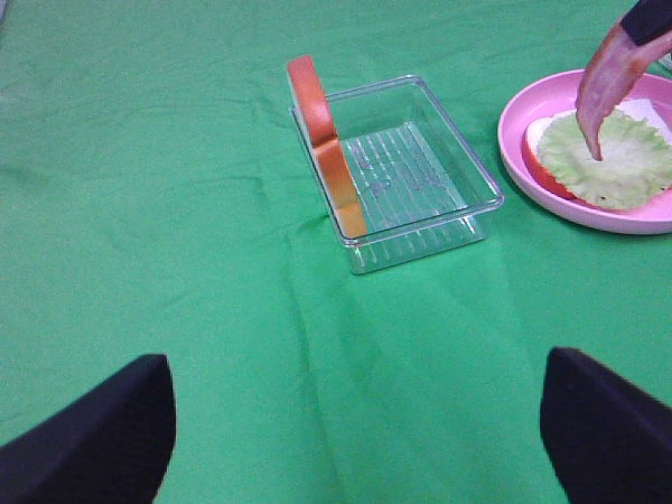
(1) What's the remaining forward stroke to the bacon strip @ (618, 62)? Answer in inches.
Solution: 11.9 in forward.
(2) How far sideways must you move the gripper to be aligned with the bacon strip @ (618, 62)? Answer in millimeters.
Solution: Roughly 186 mm to the right.
